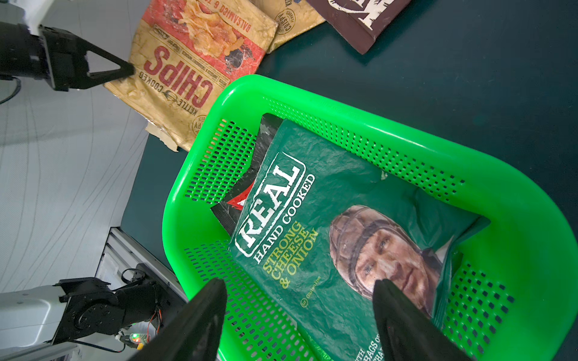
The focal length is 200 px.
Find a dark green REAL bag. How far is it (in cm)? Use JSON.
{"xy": [338, 227], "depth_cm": 22.0}
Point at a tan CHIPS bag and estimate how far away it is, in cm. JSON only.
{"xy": [201, 43], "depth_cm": 36.7}
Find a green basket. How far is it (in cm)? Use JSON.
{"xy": [512, 306], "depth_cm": 12.7}
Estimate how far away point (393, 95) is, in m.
0.273
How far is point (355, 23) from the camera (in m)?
0.299
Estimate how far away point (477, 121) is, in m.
0.224
